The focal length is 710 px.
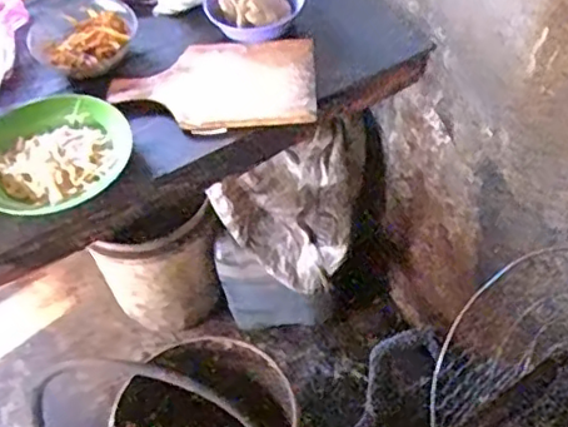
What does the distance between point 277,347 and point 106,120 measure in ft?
2.82

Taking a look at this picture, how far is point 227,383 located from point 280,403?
10.5cm

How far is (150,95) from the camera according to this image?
3.525ft

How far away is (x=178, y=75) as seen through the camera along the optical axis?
1.09m

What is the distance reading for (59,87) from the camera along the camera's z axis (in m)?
1.11

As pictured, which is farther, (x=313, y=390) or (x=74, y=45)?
(x=313, y=390)

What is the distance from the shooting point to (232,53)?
113.3cm

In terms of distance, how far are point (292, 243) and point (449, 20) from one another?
54.1 centimetres

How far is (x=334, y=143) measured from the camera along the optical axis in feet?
4.29

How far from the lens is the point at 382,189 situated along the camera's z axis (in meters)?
1.53

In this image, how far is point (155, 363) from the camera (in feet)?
4.05

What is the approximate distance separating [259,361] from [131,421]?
25.2cm

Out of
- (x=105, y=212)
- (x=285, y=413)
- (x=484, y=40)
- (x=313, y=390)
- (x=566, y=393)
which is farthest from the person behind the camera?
(x=313, y=390)

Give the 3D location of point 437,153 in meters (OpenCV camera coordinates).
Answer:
(0.273, -0.106, 1.284)

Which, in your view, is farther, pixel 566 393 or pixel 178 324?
pixel 178 324

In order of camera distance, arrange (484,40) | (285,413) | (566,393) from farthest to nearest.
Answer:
1. (285,413)
2. (484,40)
3. (566,393)

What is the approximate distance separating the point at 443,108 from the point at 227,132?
0.39 metres

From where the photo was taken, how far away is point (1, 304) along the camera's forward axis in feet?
6.07

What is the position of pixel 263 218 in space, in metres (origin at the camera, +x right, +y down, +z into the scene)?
(-0.042, 0.011, 1.428)

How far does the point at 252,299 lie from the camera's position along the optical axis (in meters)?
1.67

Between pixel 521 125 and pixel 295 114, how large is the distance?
0.32 metres

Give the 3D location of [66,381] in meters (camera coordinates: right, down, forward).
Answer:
(-0.528, 0.408, 1.687)

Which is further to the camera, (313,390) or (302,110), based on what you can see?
(313,390)
